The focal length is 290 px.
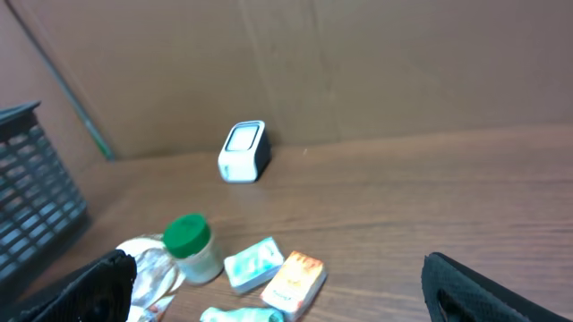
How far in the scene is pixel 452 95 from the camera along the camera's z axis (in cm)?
54.6

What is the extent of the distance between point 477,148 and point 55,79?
3.766 feet

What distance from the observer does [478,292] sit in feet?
0.22

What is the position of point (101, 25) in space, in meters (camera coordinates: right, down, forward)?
(-0.456, -0.335, 0.718)

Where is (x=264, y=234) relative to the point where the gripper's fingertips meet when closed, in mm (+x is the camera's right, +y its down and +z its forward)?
(-32, 89, 383)

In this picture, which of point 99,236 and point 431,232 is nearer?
point 431,232

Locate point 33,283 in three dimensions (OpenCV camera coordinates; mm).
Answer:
(-469, 233, 538)

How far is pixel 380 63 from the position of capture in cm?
55.5

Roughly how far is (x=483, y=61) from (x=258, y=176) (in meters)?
0.47

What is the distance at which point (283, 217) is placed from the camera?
50.2 cm

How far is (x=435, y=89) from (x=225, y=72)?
0.45m

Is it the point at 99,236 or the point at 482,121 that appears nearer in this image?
the point at 482,121

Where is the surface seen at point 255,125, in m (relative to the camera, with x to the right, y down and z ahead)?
(-0.065, -0.077, 0.658)

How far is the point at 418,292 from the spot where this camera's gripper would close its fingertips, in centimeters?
30.1

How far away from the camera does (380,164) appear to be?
1.815 ft

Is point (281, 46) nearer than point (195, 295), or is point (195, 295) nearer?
point (195, 295)

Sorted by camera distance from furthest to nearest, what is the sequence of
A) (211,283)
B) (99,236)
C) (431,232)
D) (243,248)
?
(99,236) > (243,248) > (211,283) > (431,232)

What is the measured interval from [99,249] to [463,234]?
638 mm

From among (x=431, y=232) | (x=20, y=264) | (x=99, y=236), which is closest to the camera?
(x=431, y=232)

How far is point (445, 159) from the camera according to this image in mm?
510

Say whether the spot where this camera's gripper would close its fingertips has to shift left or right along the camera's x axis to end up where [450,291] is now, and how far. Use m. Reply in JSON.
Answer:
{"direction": "right", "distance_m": 0.046}

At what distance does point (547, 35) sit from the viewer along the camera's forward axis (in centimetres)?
45.5

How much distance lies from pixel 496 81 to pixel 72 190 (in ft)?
2.84

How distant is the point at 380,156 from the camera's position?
57.3 centimetres

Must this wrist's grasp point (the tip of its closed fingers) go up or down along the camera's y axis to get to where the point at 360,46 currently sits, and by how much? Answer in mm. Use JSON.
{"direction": "up", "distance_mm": 249}

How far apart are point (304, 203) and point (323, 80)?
26.5cm

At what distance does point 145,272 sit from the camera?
42.5cm
